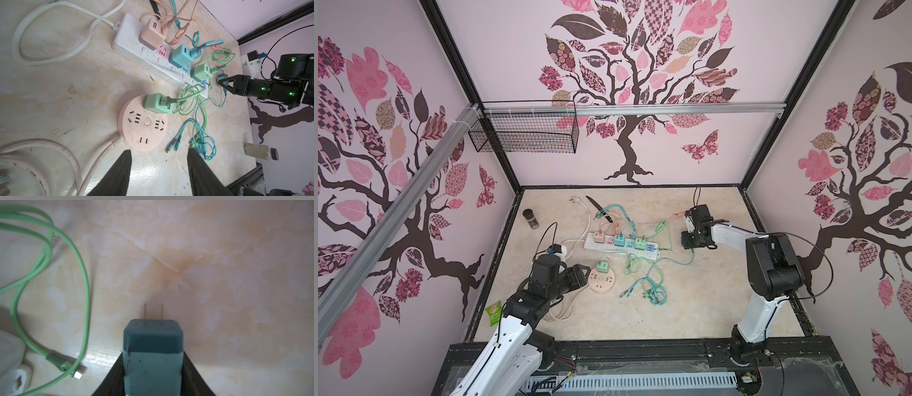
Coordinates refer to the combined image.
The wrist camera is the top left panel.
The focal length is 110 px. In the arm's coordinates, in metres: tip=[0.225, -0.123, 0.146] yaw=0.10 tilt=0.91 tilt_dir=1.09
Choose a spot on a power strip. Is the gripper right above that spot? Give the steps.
Power strip: pixel (123, 39)
Going straight down, the gripper lands at: (118, 140)
Error right in the picture ≈ -0.012 m, ignoring height (the point only appears right of the landing spot because of the viewpoint)
Error up in the picture ≈ 0.174 m
Picture right, in the arm's axes = (cos(yaw), sin(yaw)) = (cos(0.10), sin(0.10)) = (0.995, 0.100)
Picture up, in the arm's axes = (-sin(yaw), cos(yaw)) = (-0.100, 0.995)
Move = error right * picture right + error up * picture up = -0.012 * (0.995, 0.100) + 0.174 * (-0.100, 0.995) = (-0.029, 0.172) m
Goal = tip + move = (0.225, -0.123) + (-0.029, 0.172) = (0.196, 0.049) m
Length of the move = sqrt((-0.029)^2 + 0.172^2) = 0.174 m
Lined up (within 0.02 m)? 0.174 >= 0.02, so no
